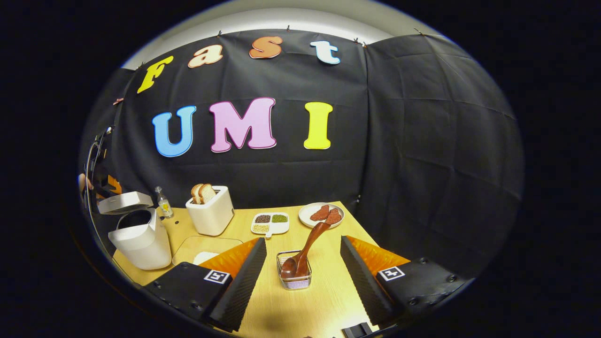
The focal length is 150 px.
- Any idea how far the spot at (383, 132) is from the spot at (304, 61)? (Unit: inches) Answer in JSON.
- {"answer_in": 27.1}
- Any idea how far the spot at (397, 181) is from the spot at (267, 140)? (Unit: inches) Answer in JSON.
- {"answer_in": 29.6}
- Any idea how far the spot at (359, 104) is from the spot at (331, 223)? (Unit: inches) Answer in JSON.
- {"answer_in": 31.8}
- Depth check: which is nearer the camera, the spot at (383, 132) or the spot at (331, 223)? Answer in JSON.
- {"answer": "spot at (331, 223)"}
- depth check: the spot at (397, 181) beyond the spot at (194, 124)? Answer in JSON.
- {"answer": true}
